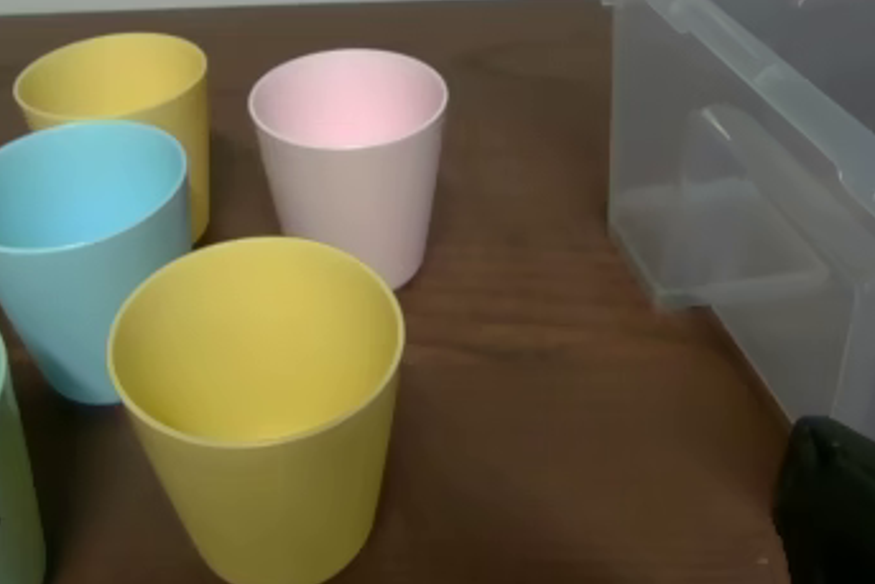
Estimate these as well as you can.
To widen the gripper's gap from the yellow cup at column 261, row 327, is a move to the left or to the right needed?
A: right B: left
Answer: A: right
Measured from the camera's view, what's the offset of the yellow cup at column 261, row 327 from the container at column 845, row 207 in left/right, up/down and forward/back?
A: right 14.2 centimetres, up 3.9 centimetres, forward 6.3 centimetres B: left 14.2 centimetres, up 3.9 centimetres, forward 6.3 centimetres C: right 14.2 centimetres, down 3.9 centimetres, forward 6.3 centimetres D: left 14.2 centimetres, down 3.9 centimetres, forward 6.3 centimetres
Answer: D: left 14.2 centimetres, down 3.9 centimetres, forward 6.3 centimetres
